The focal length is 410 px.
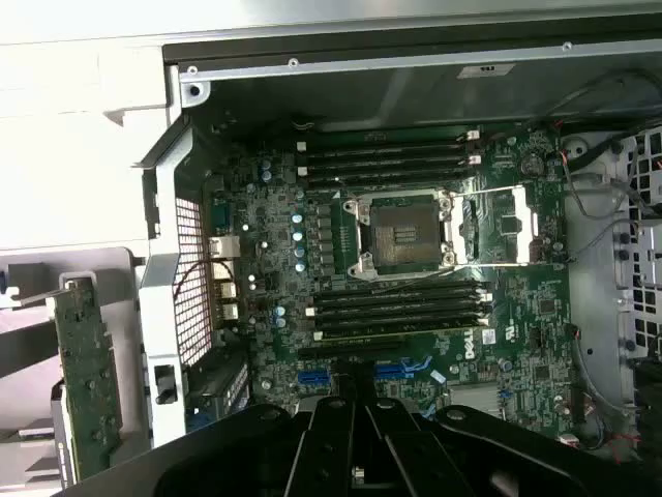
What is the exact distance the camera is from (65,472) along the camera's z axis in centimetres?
29.1

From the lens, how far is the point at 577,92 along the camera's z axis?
0.895 ft

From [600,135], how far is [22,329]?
20.46 inches

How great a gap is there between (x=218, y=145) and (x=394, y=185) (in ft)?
0.496

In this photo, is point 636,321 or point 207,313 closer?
point 207,313

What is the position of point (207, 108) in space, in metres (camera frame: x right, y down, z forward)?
(-0.070, -0.083, 0.233)

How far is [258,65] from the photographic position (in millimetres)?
200

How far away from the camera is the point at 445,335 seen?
1.162ft

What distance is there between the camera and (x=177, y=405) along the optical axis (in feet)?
0.665

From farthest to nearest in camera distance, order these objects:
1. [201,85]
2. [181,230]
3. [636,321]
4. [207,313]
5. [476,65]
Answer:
[636,321] → [207,313] → [181,230] → [476,65] → [201,85]

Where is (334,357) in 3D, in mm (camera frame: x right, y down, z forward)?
(4, 89, 350)

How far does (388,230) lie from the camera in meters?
0.349

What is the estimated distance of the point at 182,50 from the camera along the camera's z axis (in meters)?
0.197

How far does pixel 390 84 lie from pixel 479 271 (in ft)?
0.604

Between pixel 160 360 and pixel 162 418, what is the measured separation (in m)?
0.029

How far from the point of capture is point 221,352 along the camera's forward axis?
31.5cm

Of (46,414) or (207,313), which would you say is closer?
(207,313)

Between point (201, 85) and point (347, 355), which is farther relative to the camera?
point (347, 355)

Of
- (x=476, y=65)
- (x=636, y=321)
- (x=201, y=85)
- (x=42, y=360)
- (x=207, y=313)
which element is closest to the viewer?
(x=201, y=85)

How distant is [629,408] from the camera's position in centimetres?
35.3

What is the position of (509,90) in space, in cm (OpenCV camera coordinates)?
(12.3, -11.2, 27.7)

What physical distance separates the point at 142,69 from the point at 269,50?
6.3 cm

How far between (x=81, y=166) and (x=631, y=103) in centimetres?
46.6
